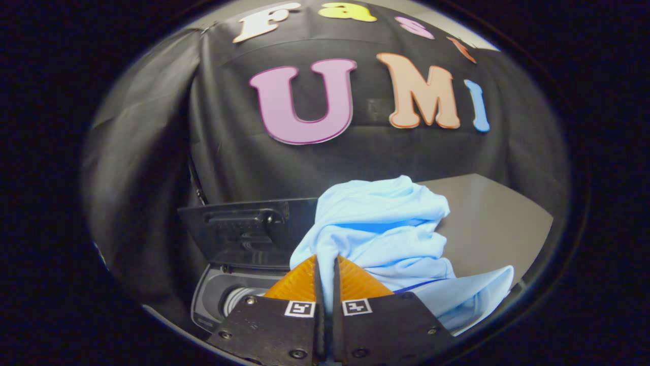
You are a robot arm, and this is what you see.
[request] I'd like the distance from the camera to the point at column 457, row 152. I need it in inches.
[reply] Roughly 18.5 in.
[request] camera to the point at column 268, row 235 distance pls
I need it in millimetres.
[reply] Roughly 286 mm.
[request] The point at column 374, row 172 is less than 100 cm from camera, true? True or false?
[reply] True.
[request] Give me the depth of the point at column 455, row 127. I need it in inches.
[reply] Roughly 16.7 in.
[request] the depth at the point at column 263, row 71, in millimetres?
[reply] Roughly 323 mm.
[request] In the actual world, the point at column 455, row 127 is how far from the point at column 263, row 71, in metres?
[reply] Roughly 0.655 m.
